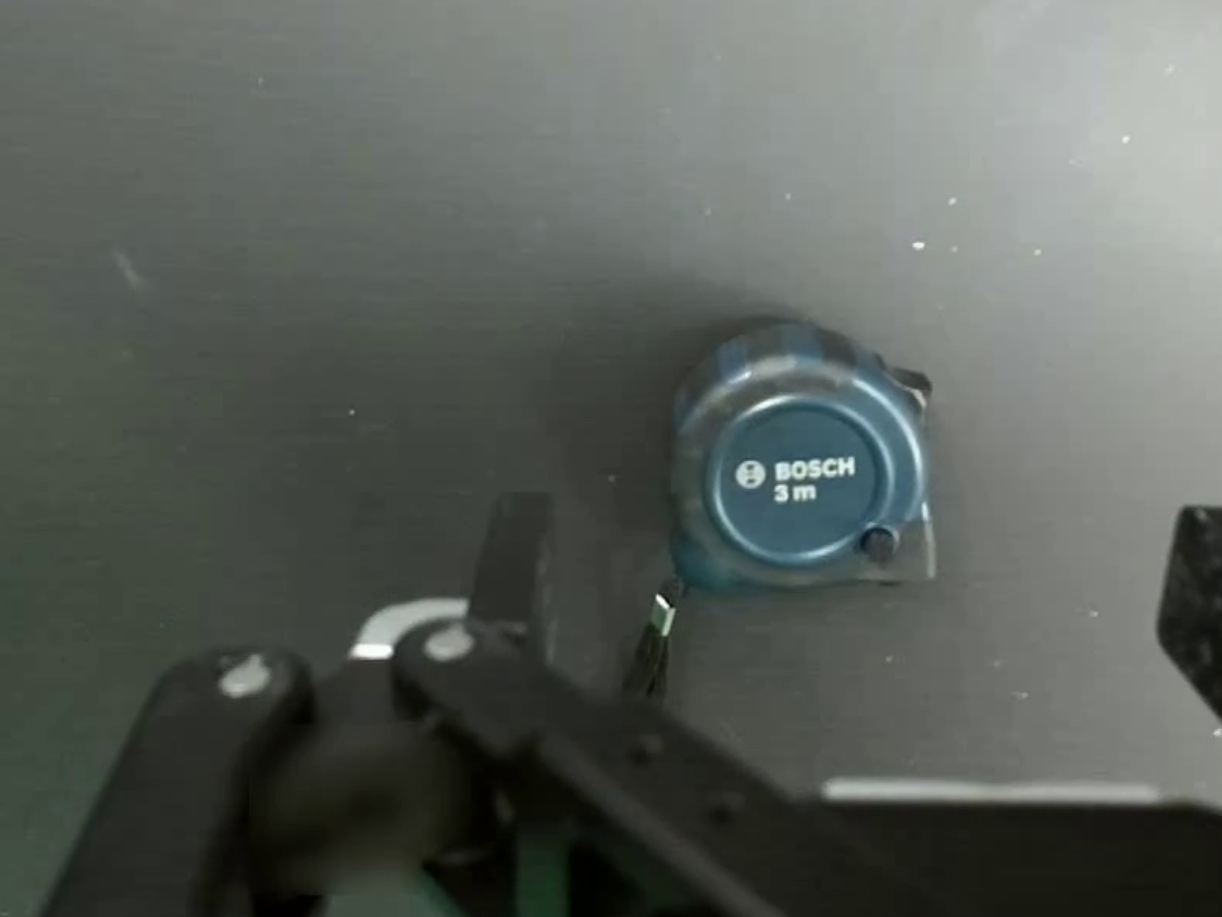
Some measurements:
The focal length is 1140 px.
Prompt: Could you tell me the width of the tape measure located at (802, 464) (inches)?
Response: Looks like 2.2 inches.

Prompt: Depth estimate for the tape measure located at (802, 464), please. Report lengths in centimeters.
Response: Looks like 25.6 centimeters.

